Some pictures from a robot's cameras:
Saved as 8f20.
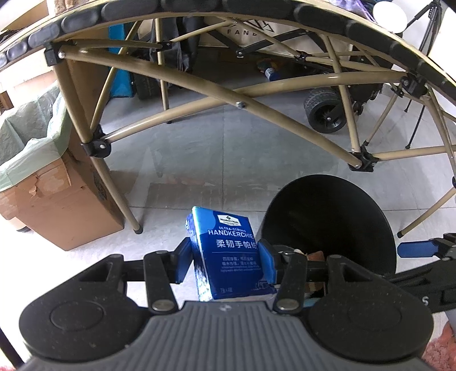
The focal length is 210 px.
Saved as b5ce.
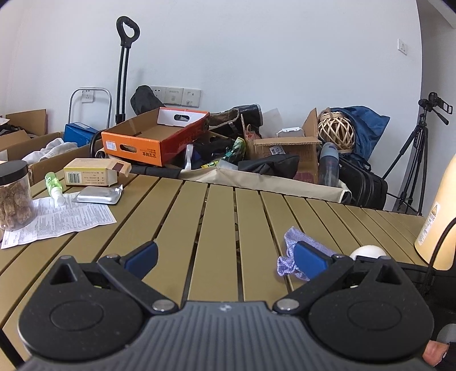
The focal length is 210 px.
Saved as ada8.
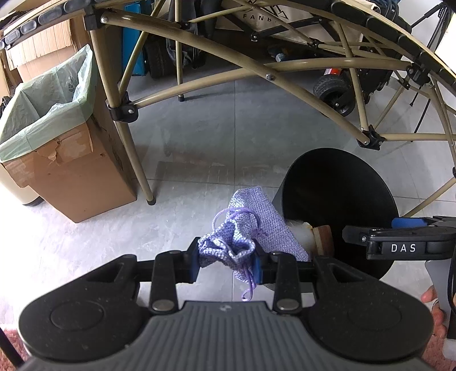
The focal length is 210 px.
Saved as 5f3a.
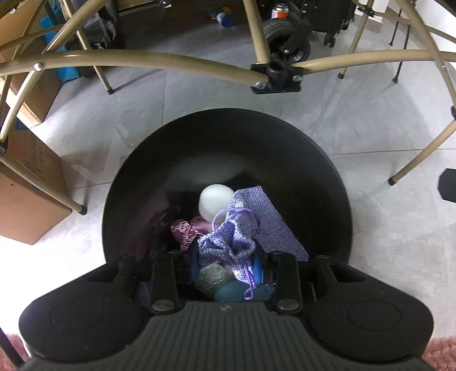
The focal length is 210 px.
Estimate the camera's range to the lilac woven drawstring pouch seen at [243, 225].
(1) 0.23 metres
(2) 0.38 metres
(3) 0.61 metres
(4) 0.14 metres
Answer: 4
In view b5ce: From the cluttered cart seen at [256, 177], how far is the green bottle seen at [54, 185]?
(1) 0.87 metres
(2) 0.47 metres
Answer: 2
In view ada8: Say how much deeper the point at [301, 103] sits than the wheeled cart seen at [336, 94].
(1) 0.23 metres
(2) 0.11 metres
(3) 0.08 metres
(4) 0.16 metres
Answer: 2
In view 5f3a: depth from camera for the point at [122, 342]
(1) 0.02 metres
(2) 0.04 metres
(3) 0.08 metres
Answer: 2
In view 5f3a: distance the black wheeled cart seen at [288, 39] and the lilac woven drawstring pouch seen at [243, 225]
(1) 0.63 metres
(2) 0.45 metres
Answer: 1
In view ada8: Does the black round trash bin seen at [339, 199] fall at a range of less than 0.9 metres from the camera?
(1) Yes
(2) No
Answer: 1
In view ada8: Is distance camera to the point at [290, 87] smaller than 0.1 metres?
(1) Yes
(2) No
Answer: 2
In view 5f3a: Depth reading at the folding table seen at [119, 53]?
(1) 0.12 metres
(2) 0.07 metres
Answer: 1
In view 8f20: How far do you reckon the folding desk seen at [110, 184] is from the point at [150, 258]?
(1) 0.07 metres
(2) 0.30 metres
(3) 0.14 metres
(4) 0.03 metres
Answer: 2
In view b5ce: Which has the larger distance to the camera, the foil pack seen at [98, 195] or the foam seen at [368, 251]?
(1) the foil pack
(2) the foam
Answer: 1
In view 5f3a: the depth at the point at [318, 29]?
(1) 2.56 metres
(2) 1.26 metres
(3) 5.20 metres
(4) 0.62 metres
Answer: 4
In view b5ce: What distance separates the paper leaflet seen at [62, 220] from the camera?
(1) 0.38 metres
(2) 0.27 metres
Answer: 2
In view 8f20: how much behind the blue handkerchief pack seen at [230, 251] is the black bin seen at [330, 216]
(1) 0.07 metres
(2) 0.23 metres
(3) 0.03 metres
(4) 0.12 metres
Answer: 2
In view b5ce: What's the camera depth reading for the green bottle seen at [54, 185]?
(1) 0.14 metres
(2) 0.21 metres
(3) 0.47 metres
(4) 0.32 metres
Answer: 4
